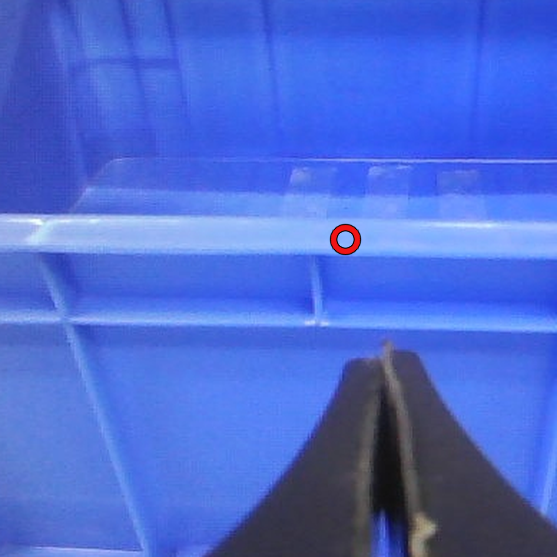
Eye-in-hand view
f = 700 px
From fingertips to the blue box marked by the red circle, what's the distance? approximately 60 mm
